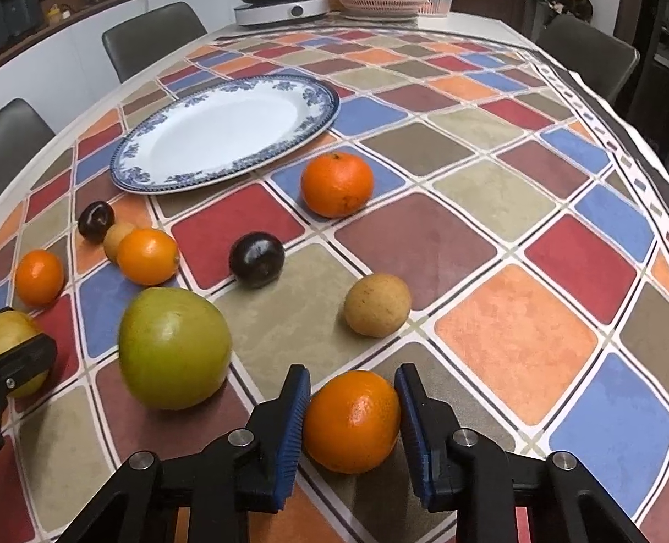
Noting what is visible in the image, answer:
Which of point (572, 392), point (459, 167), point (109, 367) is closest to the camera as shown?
point (572, 392)

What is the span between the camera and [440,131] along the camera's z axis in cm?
25.8

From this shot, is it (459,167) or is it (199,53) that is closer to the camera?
(459,167)

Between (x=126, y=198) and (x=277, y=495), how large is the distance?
0.833ft

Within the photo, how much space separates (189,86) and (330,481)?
0.495 meters

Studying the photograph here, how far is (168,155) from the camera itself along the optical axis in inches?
10.24

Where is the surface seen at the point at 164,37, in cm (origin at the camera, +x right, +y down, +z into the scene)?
(-50.8, -68.9, 72.5)

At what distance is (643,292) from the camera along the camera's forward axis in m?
0.146

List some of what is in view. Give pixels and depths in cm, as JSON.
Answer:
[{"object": "small orange", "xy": [352, 421], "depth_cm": 9.4}]

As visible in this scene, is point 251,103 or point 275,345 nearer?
point 275,345

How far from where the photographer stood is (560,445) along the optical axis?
0.105 m

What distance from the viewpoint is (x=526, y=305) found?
150 mm

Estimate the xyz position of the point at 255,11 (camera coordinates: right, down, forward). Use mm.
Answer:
(-195, -612, 610)

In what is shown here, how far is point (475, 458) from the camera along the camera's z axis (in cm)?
6.6

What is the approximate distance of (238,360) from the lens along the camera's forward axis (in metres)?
0.143

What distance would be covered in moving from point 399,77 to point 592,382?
1.194 ft

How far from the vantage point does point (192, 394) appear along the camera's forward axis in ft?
0.358

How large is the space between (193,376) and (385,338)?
0.082 meters
